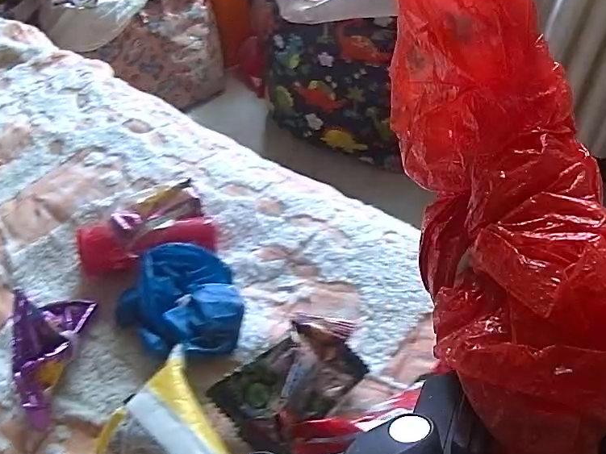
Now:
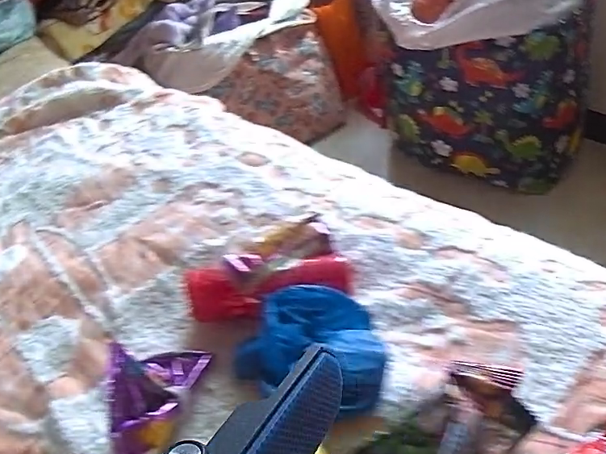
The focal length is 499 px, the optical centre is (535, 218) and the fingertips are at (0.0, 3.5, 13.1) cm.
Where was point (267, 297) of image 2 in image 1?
[145, 253]
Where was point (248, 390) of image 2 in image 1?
[127, 336]
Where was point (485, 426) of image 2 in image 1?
[321, 369]
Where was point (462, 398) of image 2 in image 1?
[302, 343]
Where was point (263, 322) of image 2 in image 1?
[141, 274]
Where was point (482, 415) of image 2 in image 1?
[318, 358]
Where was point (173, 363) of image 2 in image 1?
[64, 311]
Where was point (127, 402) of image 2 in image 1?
[26, 345]
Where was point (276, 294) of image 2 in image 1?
[153, 250]
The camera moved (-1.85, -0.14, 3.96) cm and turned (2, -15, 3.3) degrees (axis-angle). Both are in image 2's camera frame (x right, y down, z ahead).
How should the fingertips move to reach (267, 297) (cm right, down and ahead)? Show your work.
Match in image 1: (145, 253)
Lens distortion: too large to triangulate
Estimated depth ≈ 21.5 cm
Right of the camera ≈ -13.1 cm
Down from the camera ≈ 3.9 cm
From the fingertips = (right, down, depth) − fingertips = (-13.1, 3.9, 21.5) − (0.0, 3.5, 13.1) = (-13.1, 0.4, 8.4) cm
Would the fingertips close on that exact spot? no
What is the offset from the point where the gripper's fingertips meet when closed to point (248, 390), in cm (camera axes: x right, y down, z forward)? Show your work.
Match in image 1: (127, 336)
Lens distortion: too large to triangulate
Estimated depth ≈ 19.9 cm
Right of the camera ≈ -13.8 cm
Down from the camera ≈ 8.2 cm
From the fingertips = (right, down, depth) − fingertips = (-13.8, 8.2, 19.9) − (0.0, 3.5, 13.1) = (-13.8, 4.7, 6.8) cm
Would the fingertips close on that exact spot? no
